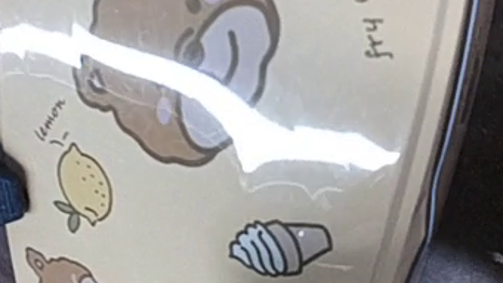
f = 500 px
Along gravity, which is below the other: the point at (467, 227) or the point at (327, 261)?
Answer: The point at (467, 227).
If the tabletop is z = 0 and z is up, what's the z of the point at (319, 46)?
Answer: 7.1 centimeters.
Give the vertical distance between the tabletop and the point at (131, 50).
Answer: 7.5 centimeters.
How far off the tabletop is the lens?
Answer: 15.2 centimeters.
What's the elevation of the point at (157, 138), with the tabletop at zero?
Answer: 7.0 centimeters.
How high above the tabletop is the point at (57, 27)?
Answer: 7.9 centimeters.
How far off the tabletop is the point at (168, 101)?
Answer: 7.2 centimeters.
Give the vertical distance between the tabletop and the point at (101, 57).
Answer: 7.6 centimeters.
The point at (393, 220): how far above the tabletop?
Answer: 6.3 centimeters.
